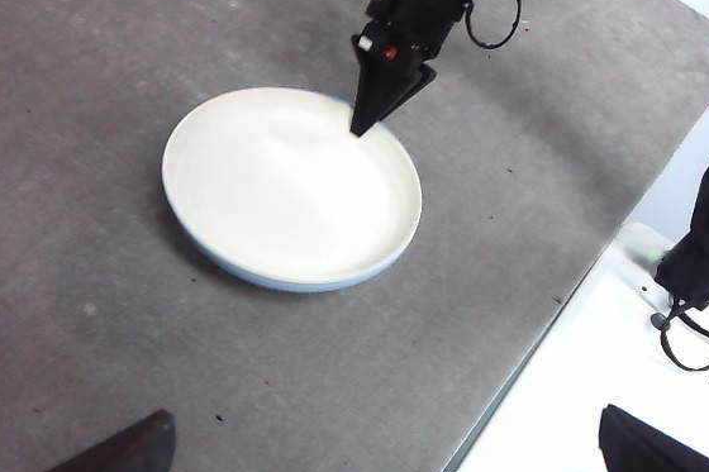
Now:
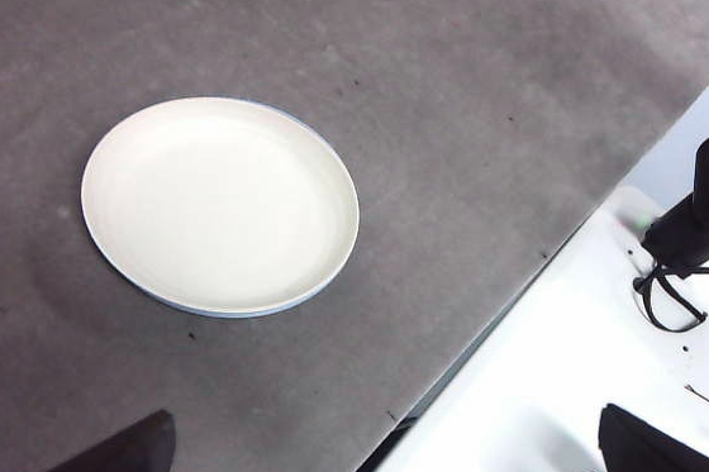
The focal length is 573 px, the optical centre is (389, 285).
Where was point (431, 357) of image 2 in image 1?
[456, 416]
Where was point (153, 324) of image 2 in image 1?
[181, 410]
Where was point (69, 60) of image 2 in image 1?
[86, 163]
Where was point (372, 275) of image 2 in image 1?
[390, 338]
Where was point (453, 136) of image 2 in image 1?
[456, 193]
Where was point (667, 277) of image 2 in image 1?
[687, 312]
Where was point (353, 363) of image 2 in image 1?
[379, 430]
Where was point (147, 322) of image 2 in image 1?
[175, 408]
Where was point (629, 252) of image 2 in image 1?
[644, 289]
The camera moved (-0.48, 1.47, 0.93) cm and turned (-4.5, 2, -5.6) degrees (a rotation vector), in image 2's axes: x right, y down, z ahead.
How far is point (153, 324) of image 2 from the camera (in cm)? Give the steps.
Match in image 1: (181, 410)
Lens distortion: small
With the camera's turn undone = (181, 410) rotated by (4.5, -2, 5.6) degrees = (152, 343)
Parallax in y = 343 - 324 = 19 px
Pixels from centre = 343 - 285 = 58 px
Depth = (focal length · move down - pixels from centre · move ahead) / parallax = (573 · 1.47 - 58 · 0.93) / 19 = (842.31 - 53.94) / 19 = 788.37 / 19 = 41.5 cm
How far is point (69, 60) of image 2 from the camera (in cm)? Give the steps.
Match in image 1: (86, 163)
Lens distortion: small
With the camera's turn undone = (86, 163) rotated by (4.5, -2, 5.6) degrees = (69, 81)
Parallax in y = 81 - 60 = 21 px
Pixels from centre = 81 - 285 = -204 px
Depth = (focal length · move down - pixels from centre · move ahead) / parallax = (573 · 1.47 - (-204) · 0.93) / 21 = (842.31 - (-189.72)) / 21 = 1032.03 / 21 = 49.1 cm
